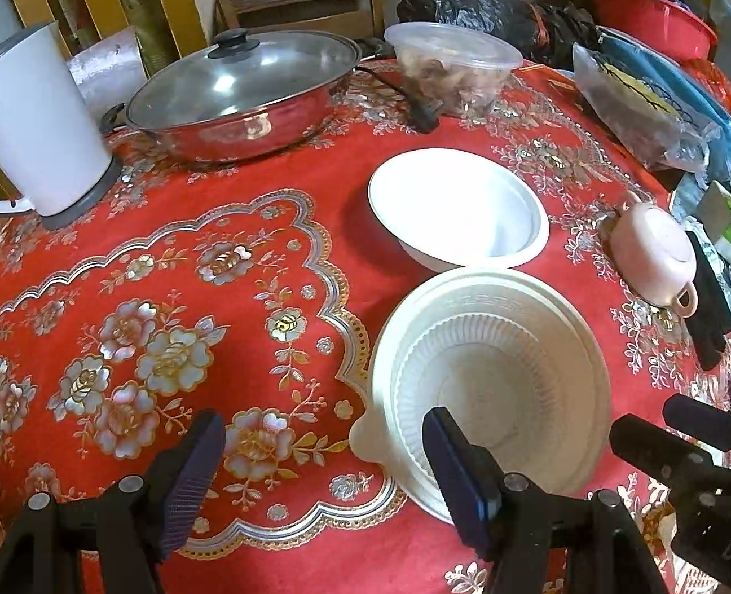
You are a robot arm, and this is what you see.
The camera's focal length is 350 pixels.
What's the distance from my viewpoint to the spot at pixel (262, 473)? 0.182 meters
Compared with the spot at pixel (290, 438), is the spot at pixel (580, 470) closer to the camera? yes
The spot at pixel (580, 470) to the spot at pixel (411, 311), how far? 0.131 meters
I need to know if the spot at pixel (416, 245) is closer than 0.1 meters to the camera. no
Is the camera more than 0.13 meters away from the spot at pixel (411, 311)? yes
